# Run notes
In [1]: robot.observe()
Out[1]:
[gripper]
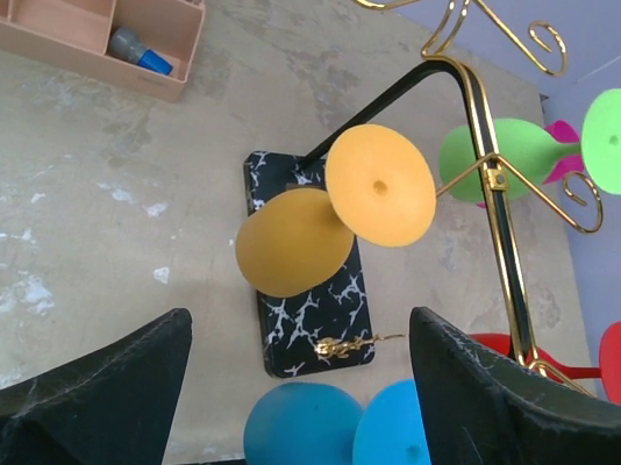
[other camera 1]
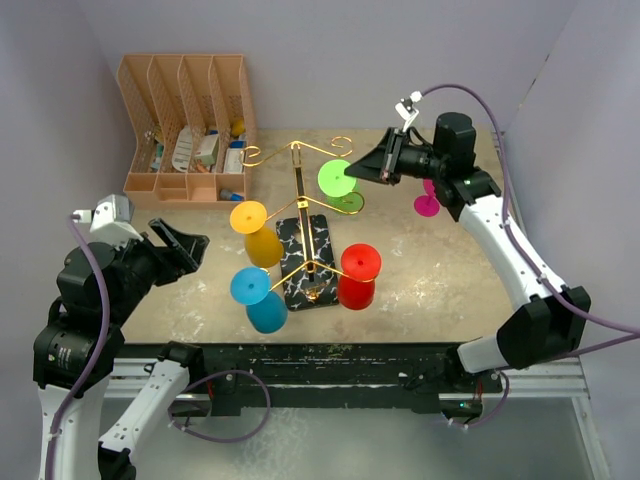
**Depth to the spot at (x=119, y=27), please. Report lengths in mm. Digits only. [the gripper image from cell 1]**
488

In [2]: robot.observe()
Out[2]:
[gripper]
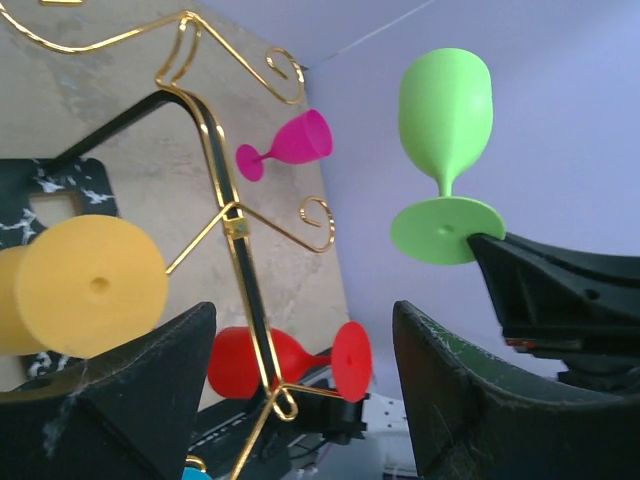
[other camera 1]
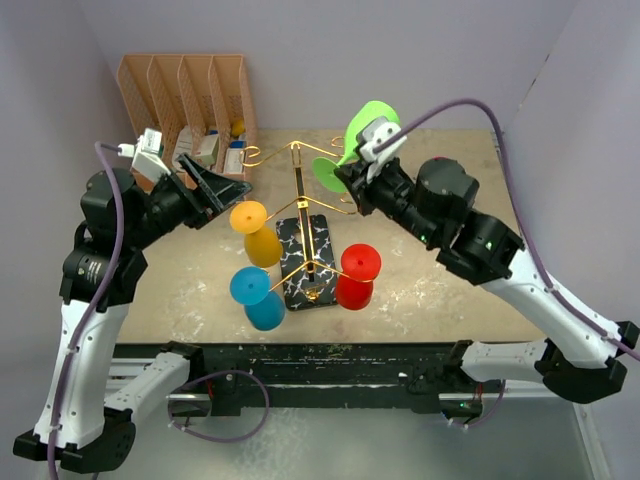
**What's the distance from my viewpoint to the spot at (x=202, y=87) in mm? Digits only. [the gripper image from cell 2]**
687

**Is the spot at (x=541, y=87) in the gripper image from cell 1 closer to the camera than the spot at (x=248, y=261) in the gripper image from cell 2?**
no

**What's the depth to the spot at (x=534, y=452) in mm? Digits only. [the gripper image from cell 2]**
54

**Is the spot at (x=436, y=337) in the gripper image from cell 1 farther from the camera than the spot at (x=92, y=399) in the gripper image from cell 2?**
yes

